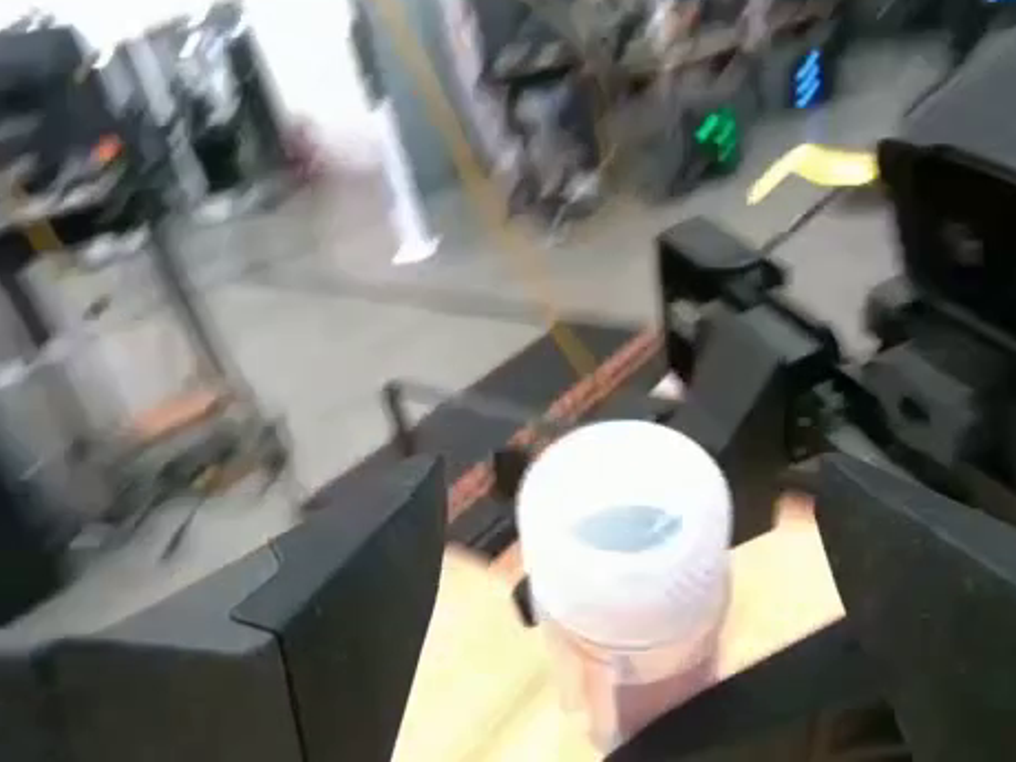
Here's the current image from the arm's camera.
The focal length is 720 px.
Q: check: width of the white cap < 1 cm? Answer yes or no.
A: no
Q: Camera-to-white cap range?
A: Somewhere near 10.4 cm.
